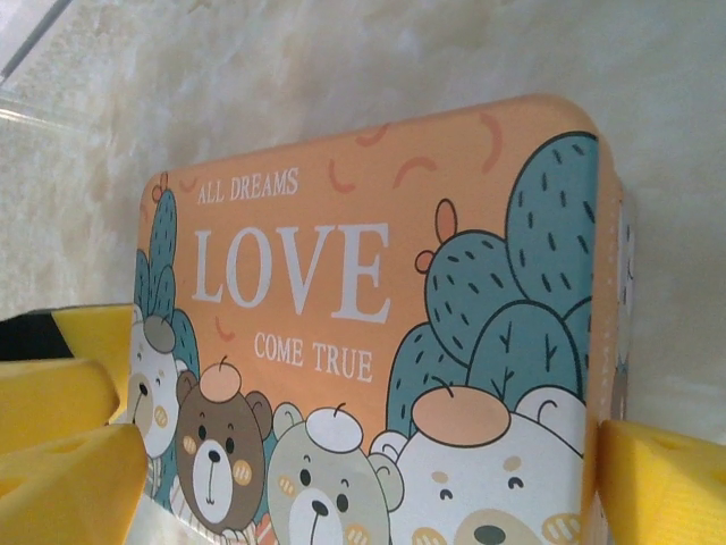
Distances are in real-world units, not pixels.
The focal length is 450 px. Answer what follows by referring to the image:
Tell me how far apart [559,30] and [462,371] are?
133 millimetres

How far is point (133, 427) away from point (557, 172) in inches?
3.87

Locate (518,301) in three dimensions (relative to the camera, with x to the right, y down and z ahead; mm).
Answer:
(31, 5, 88)

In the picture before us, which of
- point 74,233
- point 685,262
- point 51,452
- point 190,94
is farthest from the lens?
point 74,233

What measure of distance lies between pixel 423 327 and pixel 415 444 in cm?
2.6

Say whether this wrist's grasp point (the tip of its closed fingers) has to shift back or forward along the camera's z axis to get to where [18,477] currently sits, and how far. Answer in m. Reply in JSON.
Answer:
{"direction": "back", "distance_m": 0.023}

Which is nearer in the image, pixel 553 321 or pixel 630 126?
pixel 553 321

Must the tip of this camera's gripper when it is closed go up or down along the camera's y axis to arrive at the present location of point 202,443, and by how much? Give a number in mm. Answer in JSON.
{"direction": "down", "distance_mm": 20}

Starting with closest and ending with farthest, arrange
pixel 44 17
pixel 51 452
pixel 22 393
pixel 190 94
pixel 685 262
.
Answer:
pixel 51 452 → pixel 22 393 → pixel 685 262 → pixel 190 94 → pixel 44 17

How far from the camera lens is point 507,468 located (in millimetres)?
87

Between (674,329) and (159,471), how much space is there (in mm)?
182

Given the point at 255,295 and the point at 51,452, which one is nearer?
the point at 51,452

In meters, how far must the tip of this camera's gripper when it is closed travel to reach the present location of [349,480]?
0.023

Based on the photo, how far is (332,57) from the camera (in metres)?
0.221

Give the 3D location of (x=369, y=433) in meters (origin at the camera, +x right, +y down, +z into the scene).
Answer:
(0.001, 0.037, 0.107)

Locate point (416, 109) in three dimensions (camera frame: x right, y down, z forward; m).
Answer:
(0.023, -0.072, 0.190)

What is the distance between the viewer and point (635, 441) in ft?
0.262

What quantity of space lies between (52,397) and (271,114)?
0.620 feet

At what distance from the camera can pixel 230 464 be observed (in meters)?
0.140

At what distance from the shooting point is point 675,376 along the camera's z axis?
13.2 cm

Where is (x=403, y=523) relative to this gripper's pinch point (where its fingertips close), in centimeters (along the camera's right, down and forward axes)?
(0.8, 2.1, 0.7)

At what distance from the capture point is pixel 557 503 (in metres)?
0.082

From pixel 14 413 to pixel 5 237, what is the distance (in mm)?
585

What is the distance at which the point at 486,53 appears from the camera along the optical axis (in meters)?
0.172

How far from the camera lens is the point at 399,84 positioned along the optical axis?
19.6cm

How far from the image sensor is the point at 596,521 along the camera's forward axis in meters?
0.090
